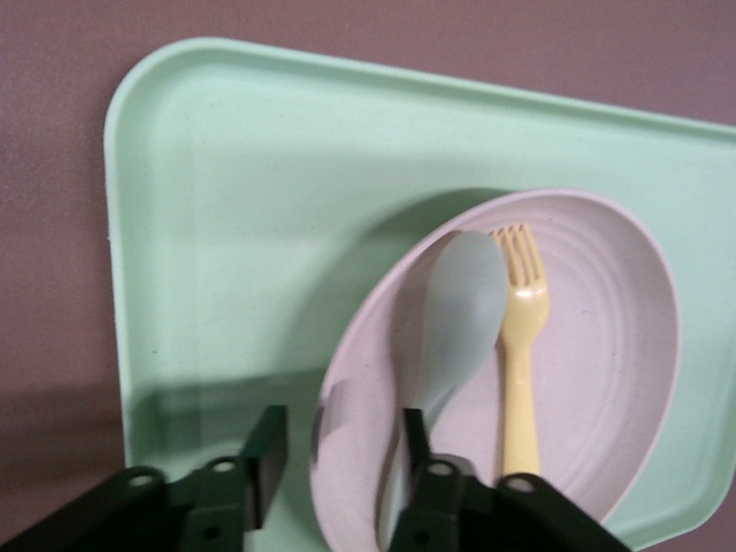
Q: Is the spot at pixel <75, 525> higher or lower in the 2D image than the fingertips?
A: Lower.
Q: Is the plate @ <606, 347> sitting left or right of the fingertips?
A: Right.
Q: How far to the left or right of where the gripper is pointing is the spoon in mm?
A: 46 mm right.
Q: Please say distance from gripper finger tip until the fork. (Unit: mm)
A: 99 mm.
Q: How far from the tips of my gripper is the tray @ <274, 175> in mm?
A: 103 mm.
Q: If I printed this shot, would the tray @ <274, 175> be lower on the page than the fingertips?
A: No.
